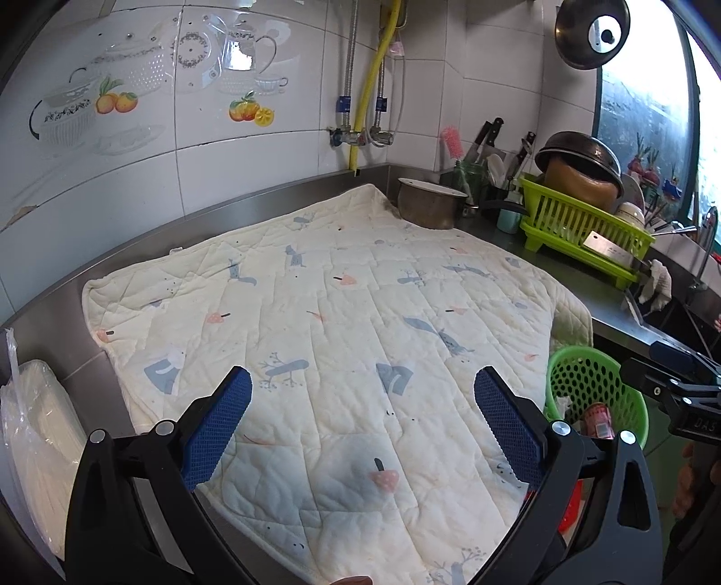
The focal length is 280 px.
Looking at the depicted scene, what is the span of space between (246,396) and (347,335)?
233 mm

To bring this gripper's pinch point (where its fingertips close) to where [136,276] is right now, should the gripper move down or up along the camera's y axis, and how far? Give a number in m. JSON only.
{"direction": "up", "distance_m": 0.054}

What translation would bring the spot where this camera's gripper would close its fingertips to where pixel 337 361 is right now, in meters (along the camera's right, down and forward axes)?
(-0.028, 0.043, 0.169)

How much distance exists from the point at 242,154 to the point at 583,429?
2.807ft

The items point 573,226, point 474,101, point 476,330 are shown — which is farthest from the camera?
point 474,101

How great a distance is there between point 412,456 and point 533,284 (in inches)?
15.78

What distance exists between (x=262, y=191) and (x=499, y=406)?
0.497 m

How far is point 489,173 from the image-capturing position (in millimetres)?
751

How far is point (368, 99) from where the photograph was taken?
558mm

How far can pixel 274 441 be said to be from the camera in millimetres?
209

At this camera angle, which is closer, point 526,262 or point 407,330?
point 407,330

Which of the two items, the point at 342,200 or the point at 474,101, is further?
the point at 474,101

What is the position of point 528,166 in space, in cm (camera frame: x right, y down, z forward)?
(56.2, -42.4, 75.4)

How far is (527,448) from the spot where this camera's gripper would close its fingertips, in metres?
0.085

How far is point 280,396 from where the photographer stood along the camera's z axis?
25.2 cm

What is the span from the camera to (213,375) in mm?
258

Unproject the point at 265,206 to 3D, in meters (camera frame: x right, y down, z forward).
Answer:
(-0.178, -0.154, 0.470)

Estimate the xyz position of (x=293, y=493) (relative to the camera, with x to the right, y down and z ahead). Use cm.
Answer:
(-5.5, 16.0, 17.1)

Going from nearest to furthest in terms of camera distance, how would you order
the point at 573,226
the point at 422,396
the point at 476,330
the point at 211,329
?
the point at 422,396, the point at 211,329, the point at 476,330, the point at 573,226

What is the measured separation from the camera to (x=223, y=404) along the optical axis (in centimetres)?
8.2

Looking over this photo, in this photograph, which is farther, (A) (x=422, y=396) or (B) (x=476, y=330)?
(B) (x=476, y=330)

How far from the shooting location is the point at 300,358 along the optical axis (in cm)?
29.7

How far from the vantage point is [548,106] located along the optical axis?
0.609m

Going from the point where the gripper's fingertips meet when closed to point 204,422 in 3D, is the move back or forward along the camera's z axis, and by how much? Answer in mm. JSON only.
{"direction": "back", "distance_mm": 62}

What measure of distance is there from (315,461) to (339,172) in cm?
61.2

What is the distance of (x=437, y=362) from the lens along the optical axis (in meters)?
0.305

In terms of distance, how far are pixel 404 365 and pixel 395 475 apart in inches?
5.10
